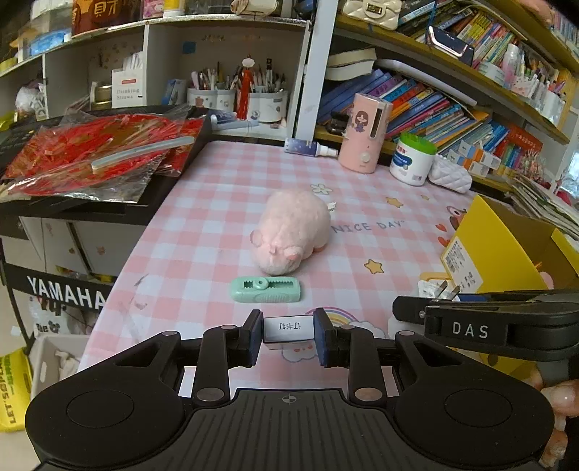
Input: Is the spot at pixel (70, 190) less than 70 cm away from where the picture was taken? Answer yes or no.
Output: Yes
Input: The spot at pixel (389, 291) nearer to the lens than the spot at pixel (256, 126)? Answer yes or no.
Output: Yes
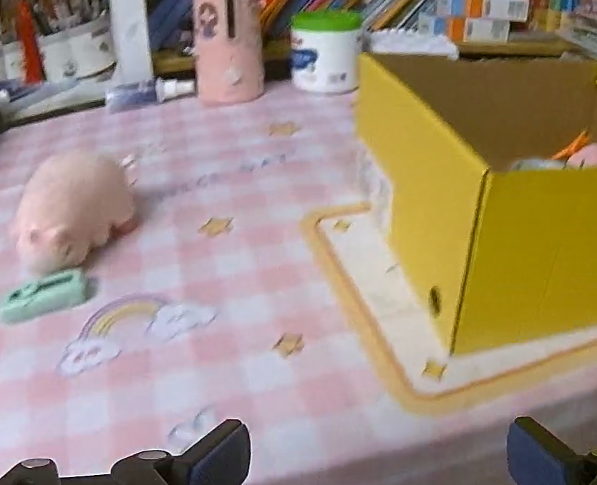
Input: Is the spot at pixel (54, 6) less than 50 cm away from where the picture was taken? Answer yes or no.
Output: No
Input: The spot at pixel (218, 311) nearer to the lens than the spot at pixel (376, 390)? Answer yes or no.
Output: No
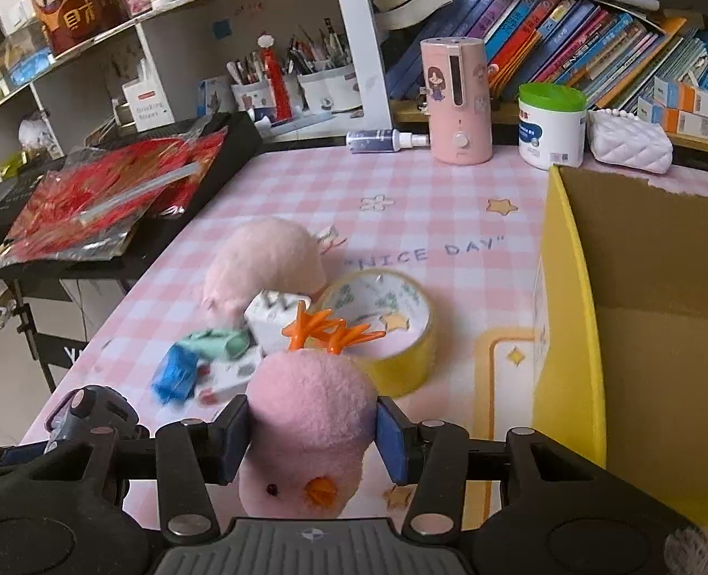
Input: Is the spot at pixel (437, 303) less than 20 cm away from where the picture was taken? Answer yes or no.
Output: No
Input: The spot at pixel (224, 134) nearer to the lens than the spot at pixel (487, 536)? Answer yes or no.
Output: No
